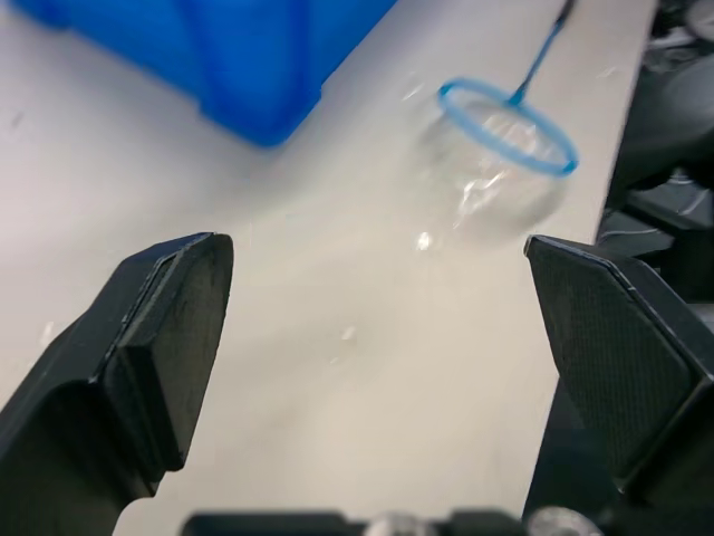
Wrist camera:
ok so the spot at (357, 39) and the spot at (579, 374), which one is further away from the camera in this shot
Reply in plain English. The more distant is the spot at (357, 39).
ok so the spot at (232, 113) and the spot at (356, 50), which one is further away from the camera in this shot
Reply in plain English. The more distant is the spot at (356, 50).
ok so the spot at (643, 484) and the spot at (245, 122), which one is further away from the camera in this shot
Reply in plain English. The more distant is the spot at (245, 122).
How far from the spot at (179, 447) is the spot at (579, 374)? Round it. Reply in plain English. I'd say 3 in.
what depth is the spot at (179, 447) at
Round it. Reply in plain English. 3 in, roughly.
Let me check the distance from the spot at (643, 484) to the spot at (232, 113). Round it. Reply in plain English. About 8 in, straight-line.
